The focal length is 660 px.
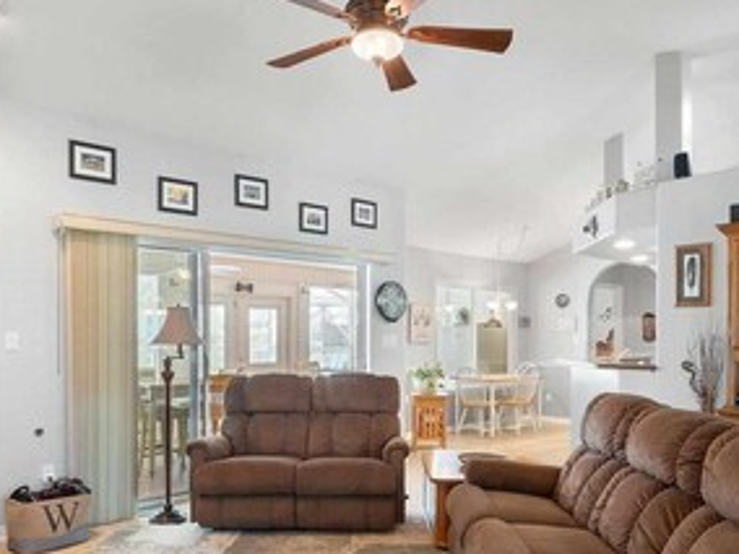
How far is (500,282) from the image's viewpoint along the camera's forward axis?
10.3 m

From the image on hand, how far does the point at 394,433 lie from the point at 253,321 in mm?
2848

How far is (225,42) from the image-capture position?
4200mm

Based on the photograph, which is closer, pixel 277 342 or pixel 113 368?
pixel 113 368

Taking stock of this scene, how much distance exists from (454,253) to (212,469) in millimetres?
6047

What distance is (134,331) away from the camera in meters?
4.73

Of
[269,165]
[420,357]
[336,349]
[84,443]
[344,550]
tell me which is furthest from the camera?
[420,357]

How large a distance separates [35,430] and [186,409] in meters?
1.21

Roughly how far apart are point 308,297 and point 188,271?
6.56 feet

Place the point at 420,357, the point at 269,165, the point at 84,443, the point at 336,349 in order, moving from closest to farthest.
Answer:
1. the point at 84,443
2. the point at 269,165
3. the point at 336,349
4. the point at 420,357

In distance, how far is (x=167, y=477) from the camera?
4432mm

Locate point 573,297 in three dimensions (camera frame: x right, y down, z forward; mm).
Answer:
(3088, 360, 9934)

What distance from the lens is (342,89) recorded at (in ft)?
16.1

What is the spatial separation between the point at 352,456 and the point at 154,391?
176 centimetres

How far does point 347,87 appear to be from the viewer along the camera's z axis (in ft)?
16.1

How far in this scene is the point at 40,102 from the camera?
4.45 metres

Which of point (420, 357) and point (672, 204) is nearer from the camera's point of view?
point (672, 204)

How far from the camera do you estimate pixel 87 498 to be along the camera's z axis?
160 inches

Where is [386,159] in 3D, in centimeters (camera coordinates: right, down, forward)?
(16, -101, 606)

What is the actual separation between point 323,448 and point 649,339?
6.37 metres

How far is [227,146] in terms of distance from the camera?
17.5ft

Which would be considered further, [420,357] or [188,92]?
[420,357]

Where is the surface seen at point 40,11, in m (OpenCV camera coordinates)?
(-1.73, -1.37, 3.68)
